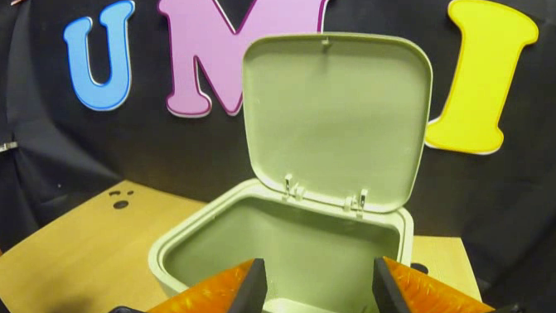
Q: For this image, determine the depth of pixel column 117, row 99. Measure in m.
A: 0.554
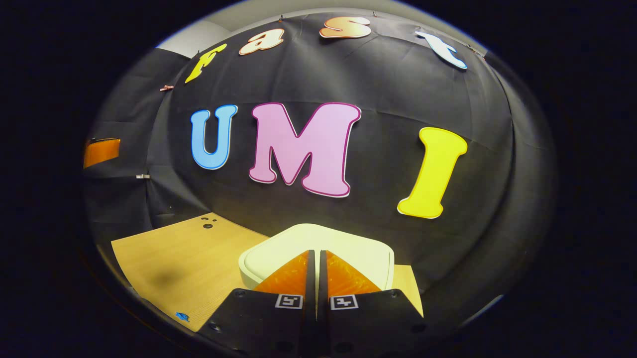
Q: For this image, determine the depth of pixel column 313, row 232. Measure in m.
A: 0.301
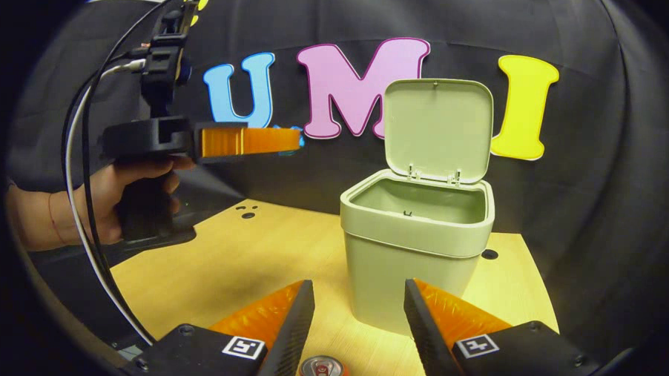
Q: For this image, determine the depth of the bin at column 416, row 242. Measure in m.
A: 0.255
